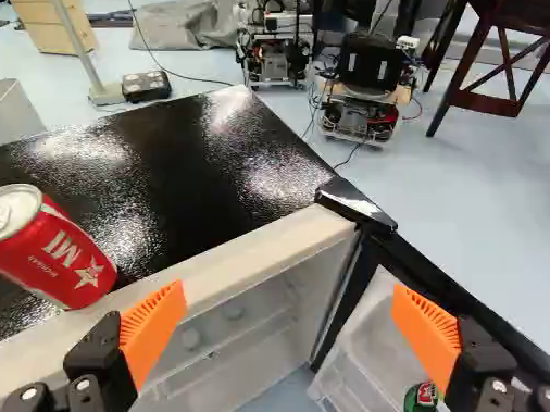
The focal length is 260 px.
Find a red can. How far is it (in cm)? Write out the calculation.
Location: (39, 247)
Endpoints: (16, 282), (59, 209)
Apparent size = √((59 − 16)² + (282 − 209)²) = 85 px
Physical size ≈ 6.2 cm
Distance = focal length × physical size / apparent size = 260 × 6.2 / 85 = 19.0 cm
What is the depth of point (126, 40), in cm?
287.9
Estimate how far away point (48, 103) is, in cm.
203.8
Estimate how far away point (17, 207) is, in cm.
18.1
